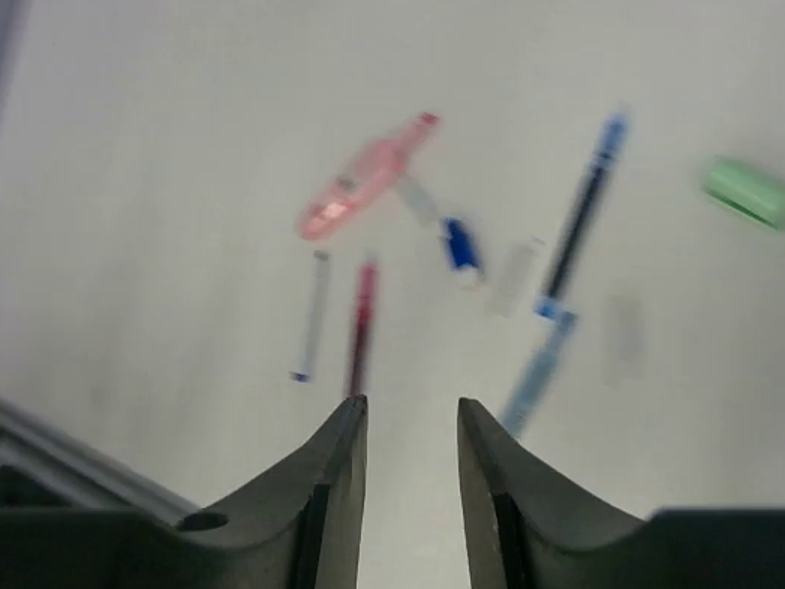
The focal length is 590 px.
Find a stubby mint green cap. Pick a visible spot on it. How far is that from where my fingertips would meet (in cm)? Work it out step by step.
Where the fingertips would meet: at (410, 411), depth ≈ 14.9 cm
Stubby mint green cap: at (749, 189), depth ≈ 27.3 cm
Forward = object depth - fingertip depth = 27.3 - 14.9 = 12.4 cm
Right of the fingertips ≈ 15.7 cm
Down from the fingertips ≈ -8.7 cm
Distance = sqrt(forward^2 + right^2 + down^2) = sqrt(12.4^2 + 15.7^2 + (-8.7)^2) = 21.8 cm
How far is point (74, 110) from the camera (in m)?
0.556
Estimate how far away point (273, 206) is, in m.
0.424
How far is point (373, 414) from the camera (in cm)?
36.8
